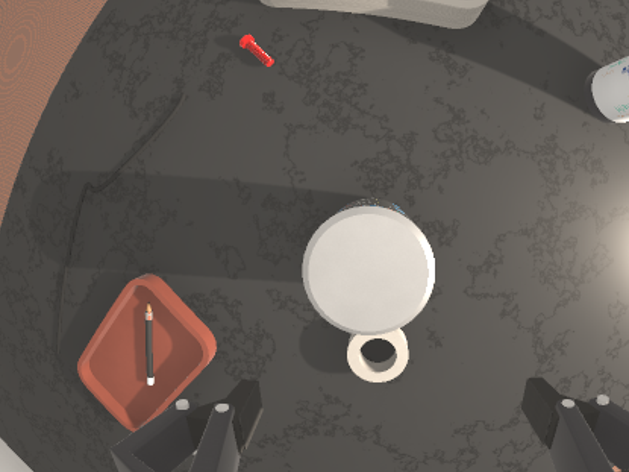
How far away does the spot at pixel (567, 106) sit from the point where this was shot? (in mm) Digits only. 269
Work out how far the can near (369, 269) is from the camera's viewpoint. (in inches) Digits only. 8.1
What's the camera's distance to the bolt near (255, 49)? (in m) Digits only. 0.297
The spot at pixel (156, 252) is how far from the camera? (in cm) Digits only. 34.6
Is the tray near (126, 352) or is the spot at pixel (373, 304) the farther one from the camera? tray near (126, 352)
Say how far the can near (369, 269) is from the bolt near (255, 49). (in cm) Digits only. 21.3
